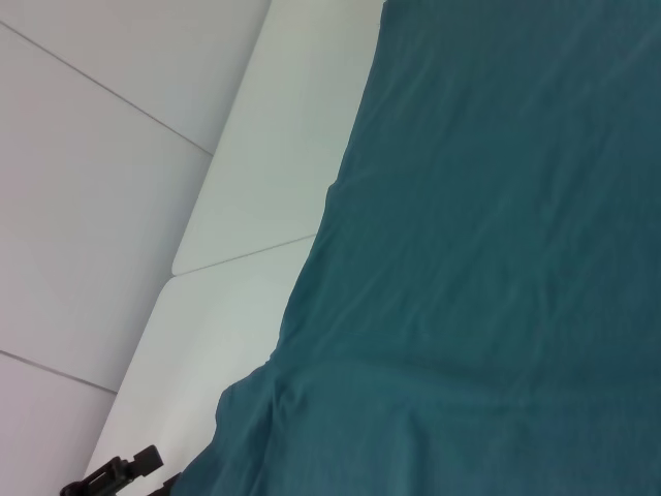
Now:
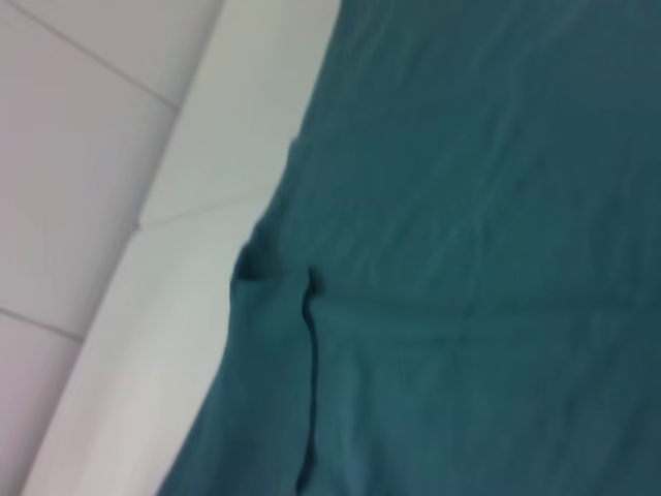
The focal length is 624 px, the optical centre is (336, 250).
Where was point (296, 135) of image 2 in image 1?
[335, 182]
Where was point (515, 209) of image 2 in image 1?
[582, 262]
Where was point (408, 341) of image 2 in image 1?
[465, 407]
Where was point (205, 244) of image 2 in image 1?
[240, 294]
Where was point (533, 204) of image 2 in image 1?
[602, 257]
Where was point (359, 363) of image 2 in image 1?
[411, 429]
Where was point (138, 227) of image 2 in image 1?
[171, 275]
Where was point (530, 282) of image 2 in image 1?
[604, 345]
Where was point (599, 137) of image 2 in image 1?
out of view
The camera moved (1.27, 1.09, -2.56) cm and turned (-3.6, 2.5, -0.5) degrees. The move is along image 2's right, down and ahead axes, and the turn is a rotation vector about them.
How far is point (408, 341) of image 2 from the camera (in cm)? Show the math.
Same point in image 1: (465, 407)
Lens distortion: small
Without the rotation = (465, 407) rotated by (3.6, -2.5, 0.5) degrees = (434, 366)
Shift in x = 434 - 408 = 26 px
Pixels from centre = 434 - 336 = 98 px
Depth = (focal length * move right - pixels from centre * move ahead) / shift = (624 * 1.27 - 98 * (-2.56)) / 26 = (792.48 - (-250.88)) / 26 = 1043.36 / 26 = 40.1 cm
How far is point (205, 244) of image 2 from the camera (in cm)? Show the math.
Same point in image 1: (240, 294)
Lens distortion: small
Without the rotation = (240, 294) rotated by (3.6, -2.5, 0.5) degrees = (212, 254)
Shift in y = 254 - 244 = 10 px
Pixels from centre = 254 - 250 = 4 px
Depth = (focal length * move down - pixels from centre * move ahead) / shift = (624 * 1.09 - 4 * (-2.56)) / 10 = (680.16 - (-10.24)) / 10 = 690.4 / 10 = 69.0 cm
